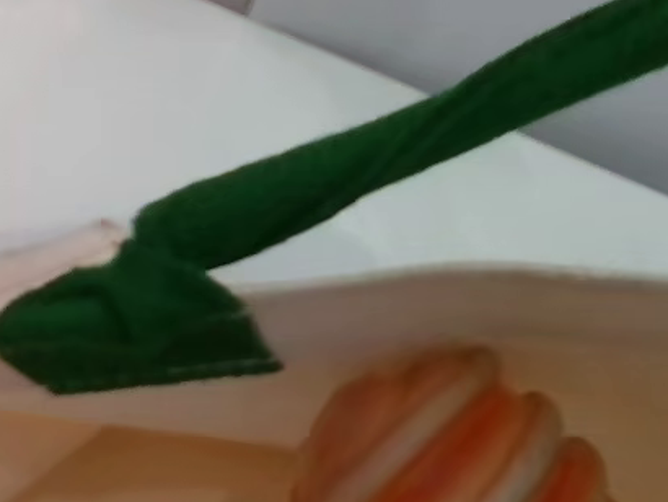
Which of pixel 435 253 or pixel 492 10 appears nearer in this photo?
pixel 435 253

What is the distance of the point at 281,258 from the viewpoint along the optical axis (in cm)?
46.8

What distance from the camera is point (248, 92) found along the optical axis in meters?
0.596

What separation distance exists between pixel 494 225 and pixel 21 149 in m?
0.269

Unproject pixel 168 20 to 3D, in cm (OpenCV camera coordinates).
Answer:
(-10.6, -14.8, 63.2)

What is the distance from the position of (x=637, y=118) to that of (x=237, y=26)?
12.94 inches

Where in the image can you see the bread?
(476, 496)

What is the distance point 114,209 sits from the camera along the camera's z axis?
0.450m

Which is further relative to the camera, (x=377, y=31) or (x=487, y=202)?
(x=377, y=31)

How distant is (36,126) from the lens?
0.480 metres

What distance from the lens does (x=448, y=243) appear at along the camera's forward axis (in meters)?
0.544

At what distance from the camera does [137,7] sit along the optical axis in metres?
0.630

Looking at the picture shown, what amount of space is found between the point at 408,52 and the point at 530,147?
11.6 cm

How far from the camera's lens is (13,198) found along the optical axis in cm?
42.9

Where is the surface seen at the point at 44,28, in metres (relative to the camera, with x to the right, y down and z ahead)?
(-0.162, -0.126, 0.560)

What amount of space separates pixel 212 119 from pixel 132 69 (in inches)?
2.19

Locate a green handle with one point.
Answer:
(492, 105)

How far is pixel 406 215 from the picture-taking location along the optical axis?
550 mm
